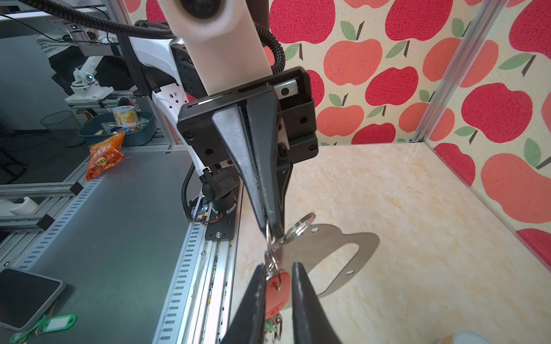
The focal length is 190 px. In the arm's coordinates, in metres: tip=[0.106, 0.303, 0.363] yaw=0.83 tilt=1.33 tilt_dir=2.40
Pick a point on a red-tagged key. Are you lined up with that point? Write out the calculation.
Red-tagged key: pixel (272, 311)
Spot straight below the gripper: (275, 283)
Offset right in the image: about -0.001 m
Offset up in the image: about -0.006 m
Image right, in the arm's axes = (cos(yaw), sin(yaw)) = (cos(0.83), sin(0.83)) = (0.675, 0.738)
Image up, in the arm's axes = (-sin(yaw), cos(yaw)) = (-0.738, 0.675)
Move = offset right * image right + offset up * image up = -0.001 * (0.675, 0.738) + (-0.006) * (-0.738, 0.675) = (0.004, -0.005) m
Goal = tip + move = (0.106, 0.303) + (0.004, -0.005) = (0.110, 0.298) m
Length of the move = sqrt(0.004^2 + (-0.005)^2) = 0.006 m
Lined up (within 0.02 m)? 0.006 < 0.02, so yes
